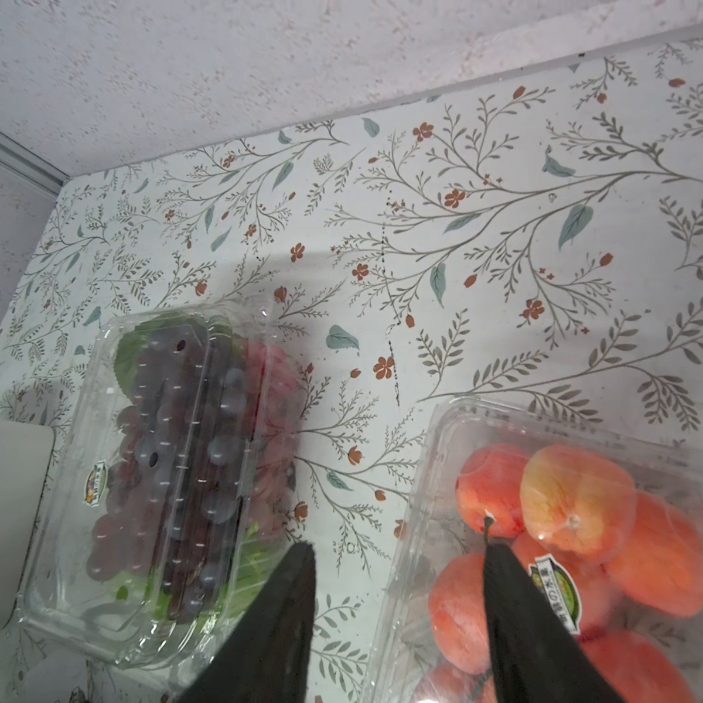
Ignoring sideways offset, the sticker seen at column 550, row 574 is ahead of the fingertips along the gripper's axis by 1.6 inches.
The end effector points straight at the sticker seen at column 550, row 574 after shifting 2.3 inches right and 2.3 inches down.
